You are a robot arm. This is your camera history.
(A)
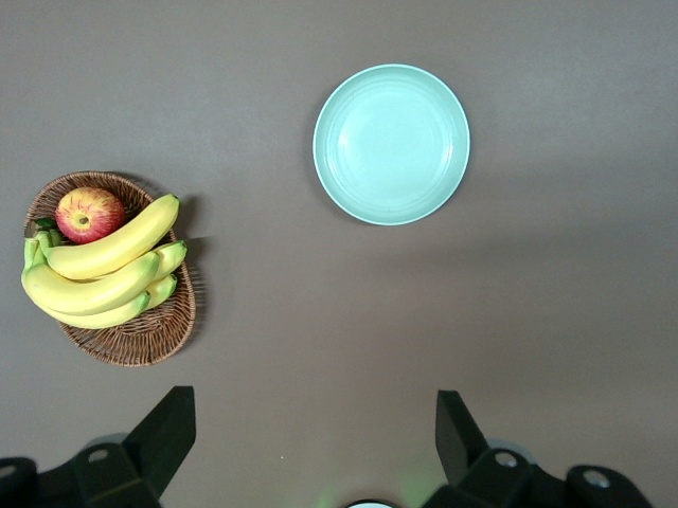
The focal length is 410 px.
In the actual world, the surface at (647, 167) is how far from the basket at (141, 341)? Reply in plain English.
Just about 74.5 centimetres.

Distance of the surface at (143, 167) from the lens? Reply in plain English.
Depth: 54.7 centimetres.

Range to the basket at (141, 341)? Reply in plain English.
It's about 59.3 centimetres away.

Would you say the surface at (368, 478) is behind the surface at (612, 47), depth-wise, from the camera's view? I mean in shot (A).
Yes

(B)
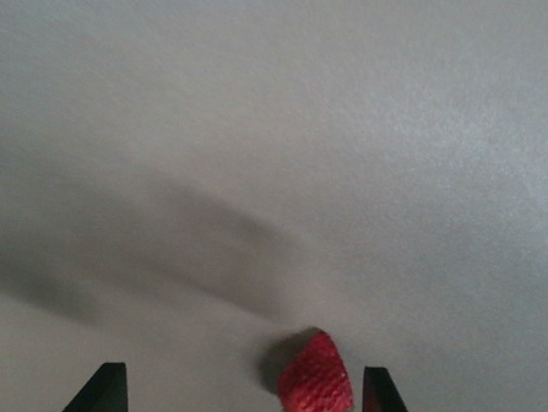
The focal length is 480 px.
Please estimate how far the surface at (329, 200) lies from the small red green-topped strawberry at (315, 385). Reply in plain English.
Just about 7.3 centimetres.

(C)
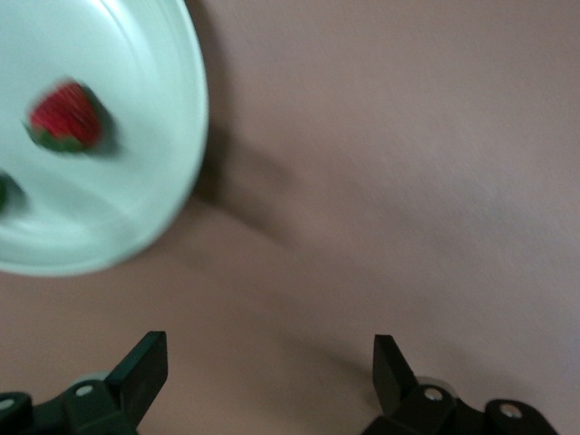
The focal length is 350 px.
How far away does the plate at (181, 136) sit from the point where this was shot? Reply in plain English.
Estimated at 18.2 centimetres.

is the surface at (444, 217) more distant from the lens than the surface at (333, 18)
Yes

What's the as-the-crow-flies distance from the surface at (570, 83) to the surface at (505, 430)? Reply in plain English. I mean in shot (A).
That's roughly 51.3 centimetres.

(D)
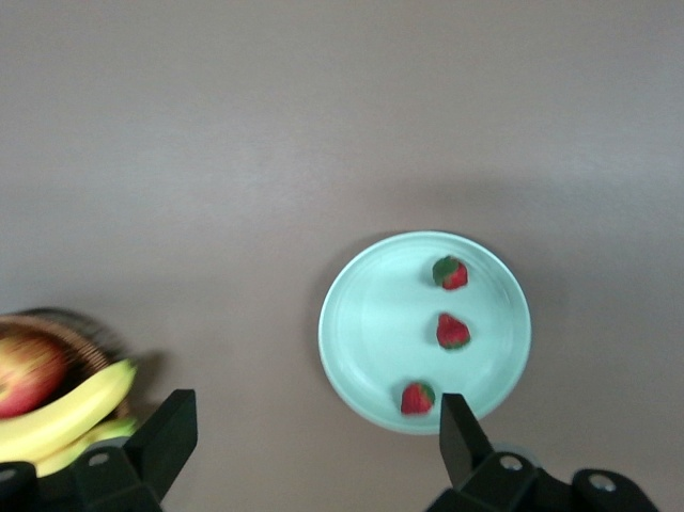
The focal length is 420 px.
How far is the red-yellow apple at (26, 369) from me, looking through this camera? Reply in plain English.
It's about 37.1 centimetres away.

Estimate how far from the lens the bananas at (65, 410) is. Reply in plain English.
Roughly 36.9 centimetres from the viewpoint.

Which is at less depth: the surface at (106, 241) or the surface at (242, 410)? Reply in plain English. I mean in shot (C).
The surface at (106, 241), it seems.

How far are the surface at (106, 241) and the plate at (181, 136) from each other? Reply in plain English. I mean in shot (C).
Around 7.8 centimetres.

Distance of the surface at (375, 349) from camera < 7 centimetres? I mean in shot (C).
No

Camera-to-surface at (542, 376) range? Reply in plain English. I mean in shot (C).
The depth is 27.0 centimetres.

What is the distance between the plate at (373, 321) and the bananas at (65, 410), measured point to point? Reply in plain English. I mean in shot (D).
Roughly 29.3 centimetres in a straight line.

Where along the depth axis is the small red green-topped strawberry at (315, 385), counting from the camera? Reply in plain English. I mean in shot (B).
18.5 centimetres or so.

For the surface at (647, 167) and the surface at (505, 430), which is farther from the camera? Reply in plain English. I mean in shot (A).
I think the surface at (505, 430).

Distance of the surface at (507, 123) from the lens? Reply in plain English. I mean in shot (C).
Roughly 19.6 centimetres.

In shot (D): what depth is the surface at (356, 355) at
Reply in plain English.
The surface at (356, 355) sits about 41.7 centimetres away.

